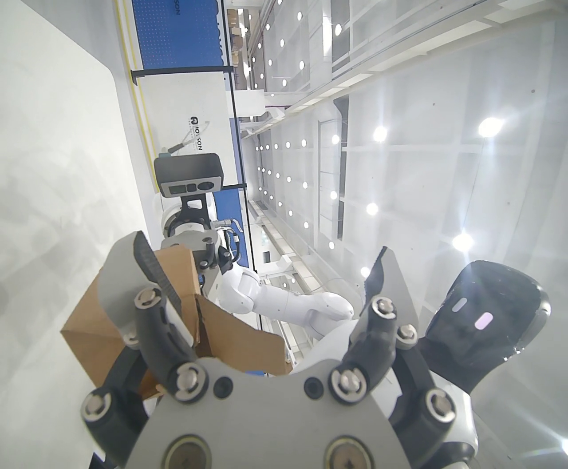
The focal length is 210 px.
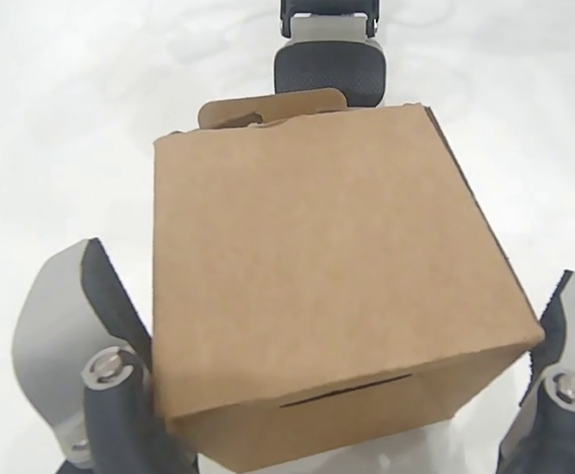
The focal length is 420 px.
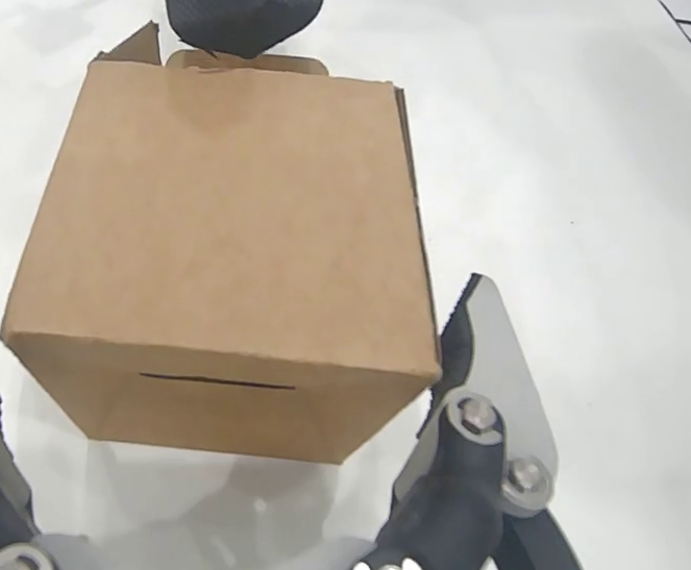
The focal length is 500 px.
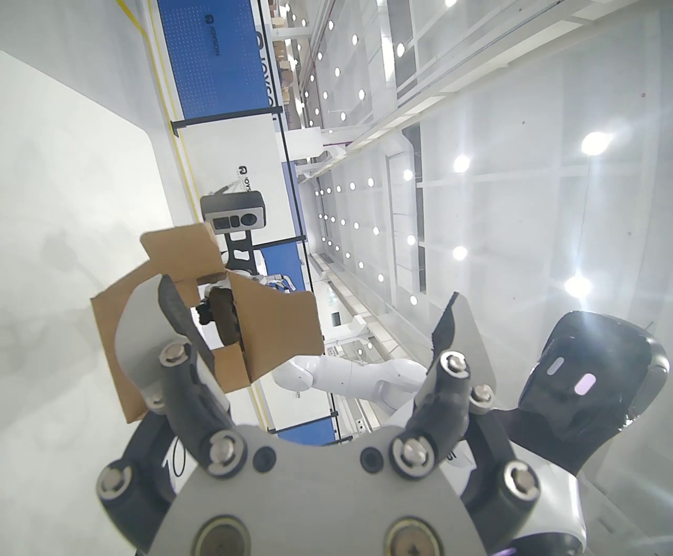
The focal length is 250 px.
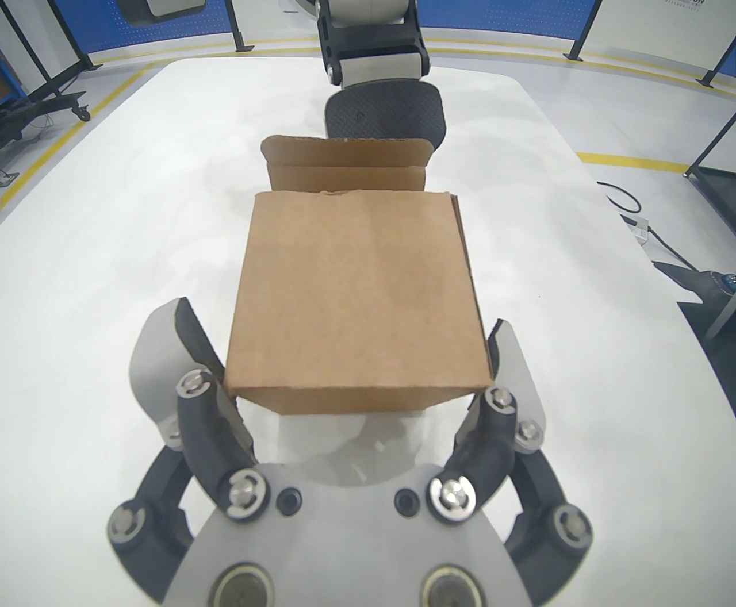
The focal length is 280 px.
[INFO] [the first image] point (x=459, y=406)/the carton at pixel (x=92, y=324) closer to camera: The carton at pixel (x=92, y=324)
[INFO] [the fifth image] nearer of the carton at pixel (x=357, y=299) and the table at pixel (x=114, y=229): The carton
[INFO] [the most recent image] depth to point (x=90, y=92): 1946 mm
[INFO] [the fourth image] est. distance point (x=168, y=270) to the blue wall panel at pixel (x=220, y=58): 3390 mm
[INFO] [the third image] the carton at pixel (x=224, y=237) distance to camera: 97 mm
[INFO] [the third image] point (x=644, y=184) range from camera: 256 mm
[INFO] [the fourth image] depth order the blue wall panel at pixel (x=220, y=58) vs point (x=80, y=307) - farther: The blue wall panel at pixel (x=220, y=58)
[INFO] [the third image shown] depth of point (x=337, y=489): 158 mm
